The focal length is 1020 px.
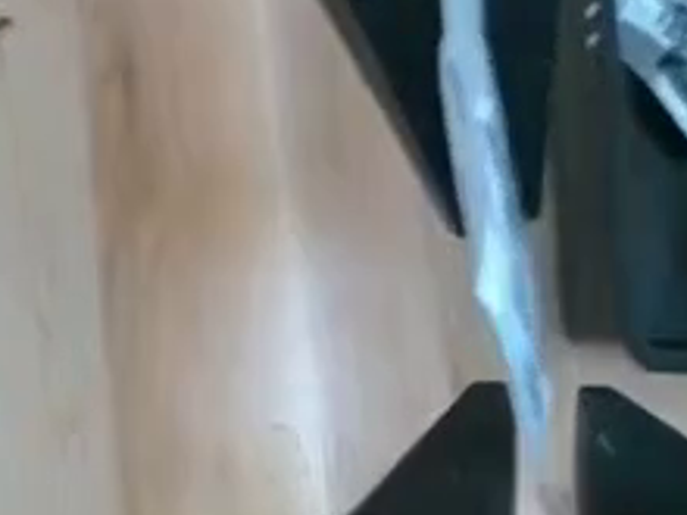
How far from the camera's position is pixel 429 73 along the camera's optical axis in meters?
0.105

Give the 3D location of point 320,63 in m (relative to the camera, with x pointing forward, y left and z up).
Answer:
(0.248, 0.005, 0.047)

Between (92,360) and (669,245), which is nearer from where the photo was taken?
(92,360)

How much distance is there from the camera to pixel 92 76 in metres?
0.232

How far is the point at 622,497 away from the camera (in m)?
0.083

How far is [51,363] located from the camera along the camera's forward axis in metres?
0.215

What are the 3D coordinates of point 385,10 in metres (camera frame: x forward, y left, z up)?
(0.101, -0.004, 0.025)

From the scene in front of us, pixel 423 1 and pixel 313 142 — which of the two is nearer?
pixel 423 1

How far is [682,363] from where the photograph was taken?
0.670ft

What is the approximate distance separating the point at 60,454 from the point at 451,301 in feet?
0.306

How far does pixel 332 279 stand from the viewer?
0.774ft

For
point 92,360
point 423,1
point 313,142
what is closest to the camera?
point 423,1

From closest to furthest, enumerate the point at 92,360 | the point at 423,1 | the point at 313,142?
the point at 423,1
the point at 92,360
the point at 313,142

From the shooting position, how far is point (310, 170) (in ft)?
0.790

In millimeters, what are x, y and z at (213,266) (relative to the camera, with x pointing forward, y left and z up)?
(229, 28, -2)

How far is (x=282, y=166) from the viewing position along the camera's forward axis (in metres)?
0.239

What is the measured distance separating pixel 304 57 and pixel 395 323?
6.8cm

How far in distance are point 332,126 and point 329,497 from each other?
8.7 centimetres

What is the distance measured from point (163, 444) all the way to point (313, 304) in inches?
1.77

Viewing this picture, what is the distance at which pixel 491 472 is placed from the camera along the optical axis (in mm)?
82

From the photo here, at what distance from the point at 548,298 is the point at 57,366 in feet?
0.378

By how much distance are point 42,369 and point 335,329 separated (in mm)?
63
